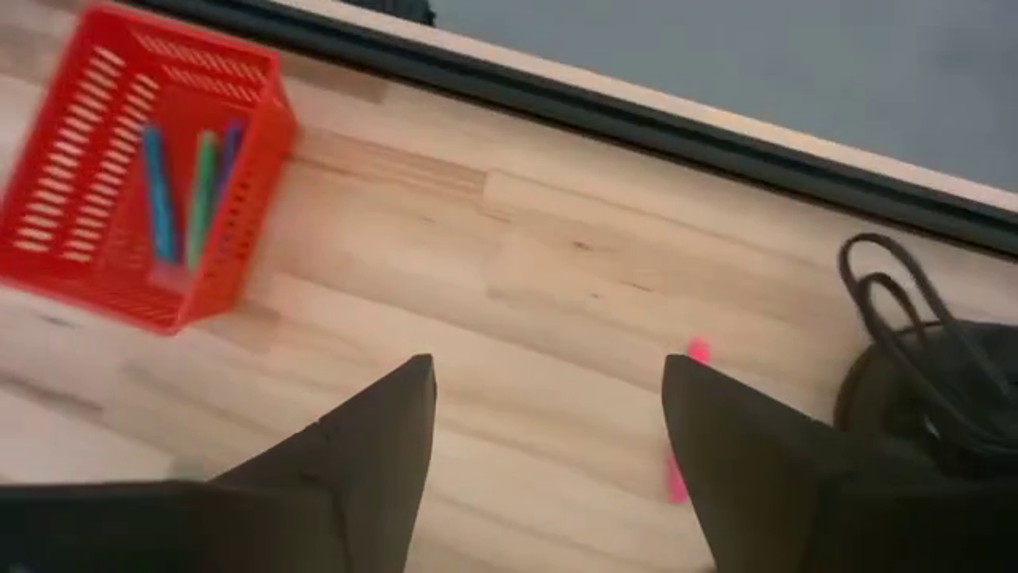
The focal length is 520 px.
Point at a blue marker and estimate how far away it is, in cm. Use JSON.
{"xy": [161, 209], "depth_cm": 30.3}
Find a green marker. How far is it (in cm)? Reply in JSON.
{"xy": [202, 183], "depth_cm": 30.6}
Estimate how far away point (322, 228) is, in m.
0.306
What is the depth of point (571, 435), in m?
0.286
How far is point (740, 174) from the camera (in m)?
0.298
